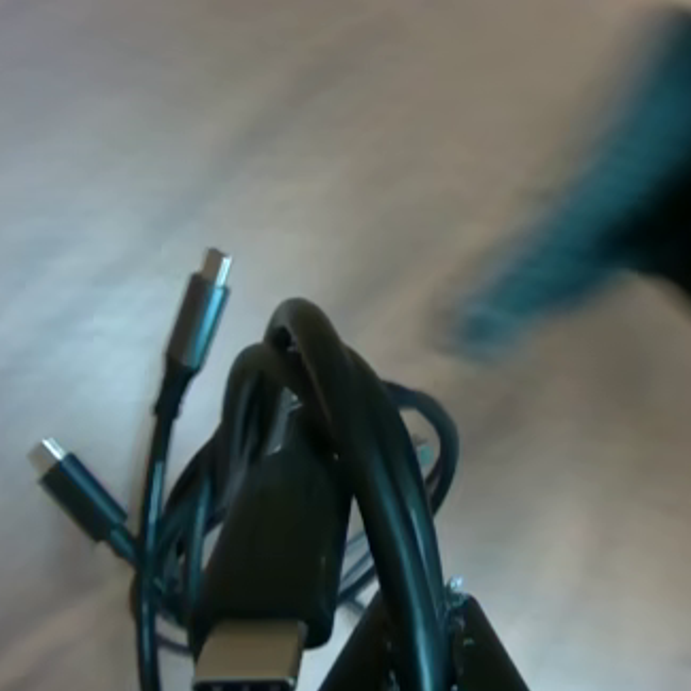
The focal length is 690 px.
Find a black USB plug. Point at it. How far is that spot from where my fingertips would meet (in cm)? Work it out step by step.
Where the fingertips would meet: at (428, 623), depth ≈ 9.5 cm
Black USB plug: at (73, 485), depth ≈ 28.3 cm
Forward = object depth - fingertip depth = 28.3 - 9.5 = 18.8 cm
Right of the fingertips ≈ -14.8 cm
Down from the fingertips ≈ 1.0 cm
Straight-line distance = √(forward² + right² + down²) = √(18.8² + (-14.8)² + 1.0²) = 23.9 cm
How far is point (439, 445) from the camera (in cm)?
35.3
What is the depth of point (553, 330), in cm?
39.2
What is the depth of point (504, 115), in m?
0.400
